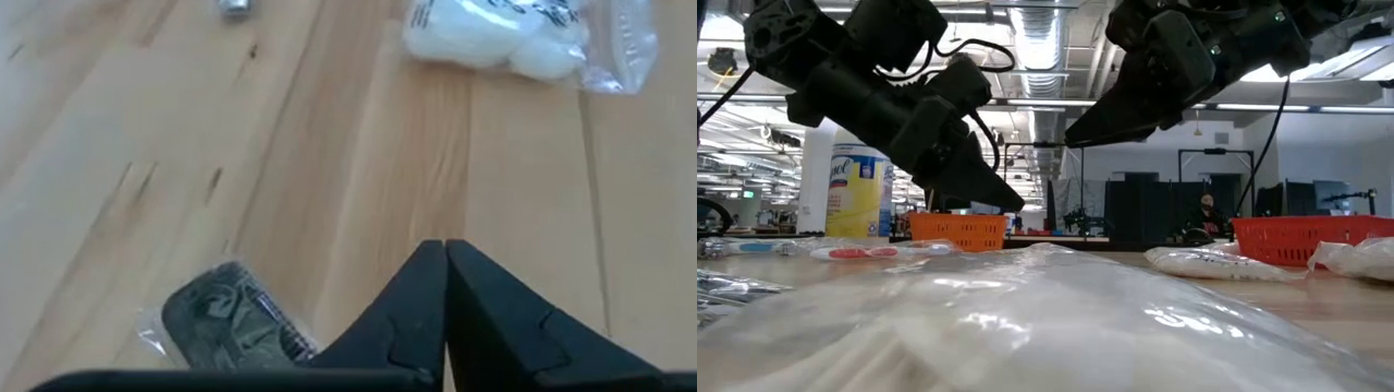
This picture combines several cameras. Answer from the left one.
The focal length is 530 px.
* **required end effector move to reach the dark sachet seen at (225,321):** 6.4 cm to the left / 4.3 cm down / 3.9 cm forward
* **Euclidean distance to the white lumpy packet seen at (519,11) from fingertips:** 15.2 cm
